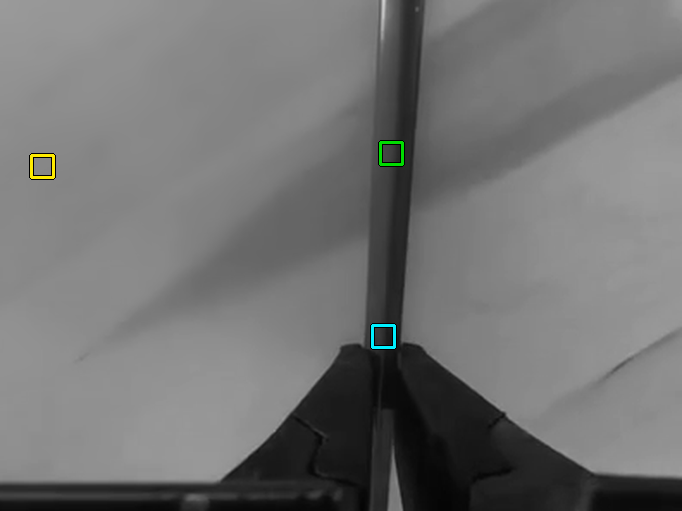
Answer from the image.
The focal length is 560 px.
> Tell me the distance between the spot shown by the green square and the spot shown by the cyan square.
about 3.7 centimeters
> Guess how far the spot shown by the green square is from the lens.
about 10.1 centimeters
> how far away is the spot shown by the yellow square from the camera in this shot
about 9.6 centimeters
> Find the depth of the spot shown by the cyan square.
about 11.4 centimeters
